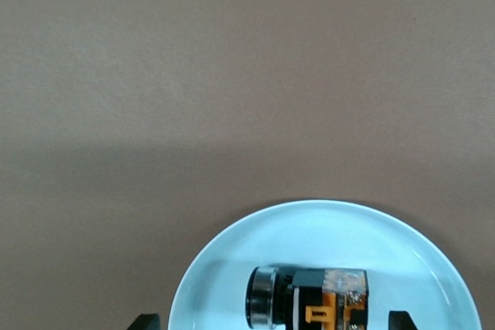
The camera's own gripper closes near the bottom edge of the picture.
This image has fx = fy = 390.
<question>Sideways adjustment for the light blue plate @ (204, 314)?</question>
<answer>left by 5 centimeters</answer>
<question>Tell me the distance from the viewpoint to the orange switch.</question>
<answer>20 centimeters</answer>
<question>Looking at the image, does the orange switch sit to the right of the end effector?</question>
<answer>yes</answer>
<question>How far in front of the end effector tip, along its axis, is the light blue plate?</question>
<answer>8 centimeters</answer>
